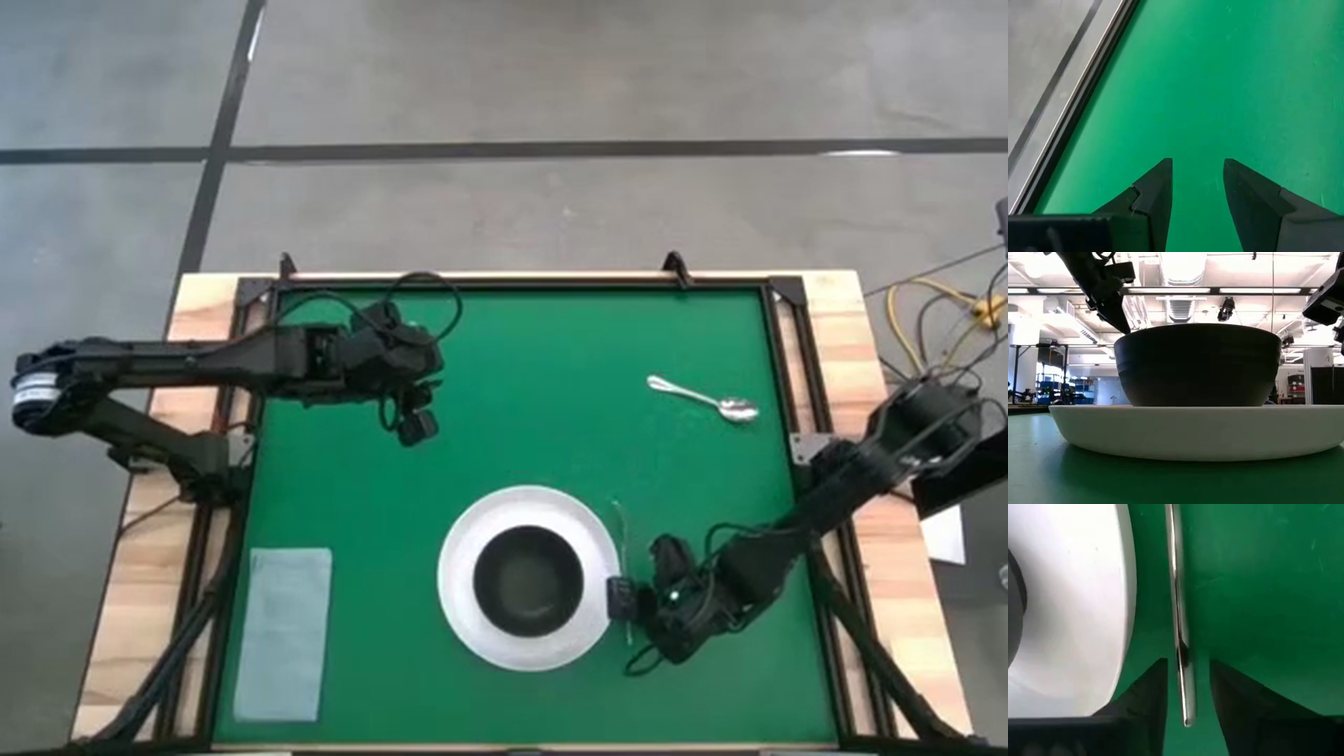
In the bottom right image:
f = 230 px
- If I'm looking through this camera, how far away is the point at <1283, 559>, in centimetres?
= 8.7
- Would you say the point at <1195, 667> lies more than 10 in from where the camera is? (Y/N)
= N
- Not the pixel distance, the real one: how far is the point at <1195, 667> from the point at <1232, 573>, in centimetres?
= 5.2
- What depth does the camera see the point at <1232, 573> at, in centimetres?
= 9.6
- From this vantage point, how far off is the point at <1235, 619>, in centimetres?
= 10.3
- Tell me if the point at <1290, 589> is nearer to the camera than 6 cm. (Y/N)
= N
